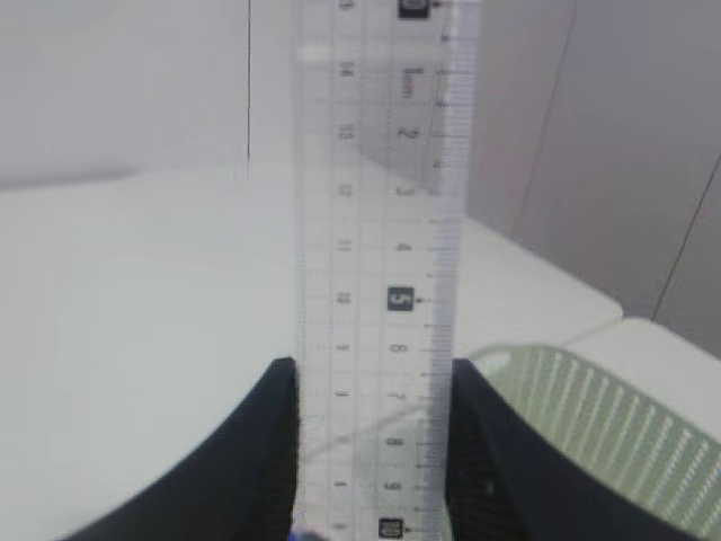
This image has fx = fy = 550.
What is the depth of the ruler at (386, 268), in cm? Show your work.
Physical span: about 3.0 cm
Edge pixels: (298, 265), (456, 272)
Span in pixels = sqrt((456 - 298)^2 + (272 - 265)^2) = 158 px
Depth = focal length * physical span / span in pixels = 550 * 3.0 / 158 = 10.4 cm
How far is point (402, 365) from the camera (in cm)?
11.1
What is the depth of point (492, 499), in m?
0.081
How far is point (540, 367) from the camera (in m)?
0.410
